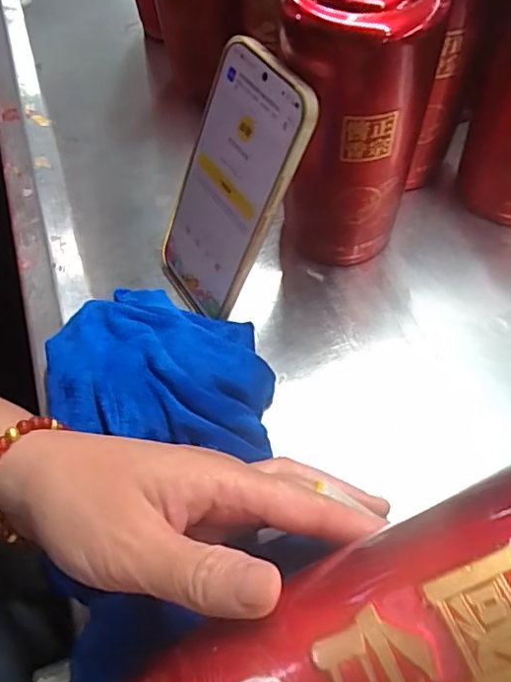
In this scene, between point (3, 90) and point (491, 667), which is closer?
point (491, 667)

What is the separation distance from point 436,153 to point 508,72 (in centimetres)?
7.3

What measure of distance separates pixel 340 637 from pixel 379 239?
0.264 metres

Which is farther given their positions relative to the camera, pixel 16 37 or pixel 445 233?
pixel 16 37

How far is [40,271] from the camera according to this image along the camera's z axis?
39.3 centimetres

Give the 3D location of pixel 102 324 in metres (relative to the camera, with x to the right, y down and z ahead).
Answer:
(-0.091, -0.010, 0.336)

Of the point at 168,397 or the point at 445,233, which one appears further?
the point at 445,233

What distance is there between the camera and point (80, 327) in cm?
34.0

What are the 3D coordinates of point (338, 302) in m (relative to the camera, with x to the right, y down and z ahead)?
(0.055, -0.026, 0.373)

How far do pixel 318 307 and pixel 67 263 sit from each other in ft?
0.591

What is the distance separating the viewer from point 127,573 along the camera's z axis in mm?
199

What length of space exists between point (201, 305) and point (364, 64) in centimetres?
17.5

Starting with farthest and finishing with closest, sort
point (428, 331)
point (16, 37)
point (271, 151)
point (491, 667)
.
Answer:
point (16, 37) → point (428, 331) → point (271, 151) → point (491, 667)

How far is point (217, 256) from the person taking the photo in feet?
1.118

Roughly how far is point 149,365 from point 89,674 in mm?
146

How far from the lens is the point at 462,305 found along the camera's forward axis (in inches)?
14.36

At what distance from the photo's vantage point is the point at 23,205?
0.424 meters

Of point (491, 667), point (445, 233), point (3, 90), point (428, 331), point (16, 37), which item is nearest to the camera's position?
point (491, 667)

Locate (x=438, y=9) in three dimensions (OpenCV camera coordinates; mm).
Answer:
(85, -153, 252)

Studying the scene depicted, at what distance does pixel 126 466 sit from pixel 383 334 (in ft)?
0.652

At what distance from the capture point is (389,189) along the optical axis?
0.330 metres

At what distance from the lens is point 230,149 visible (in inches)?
12.24

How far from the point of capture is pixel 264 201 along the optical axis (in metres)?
0.296
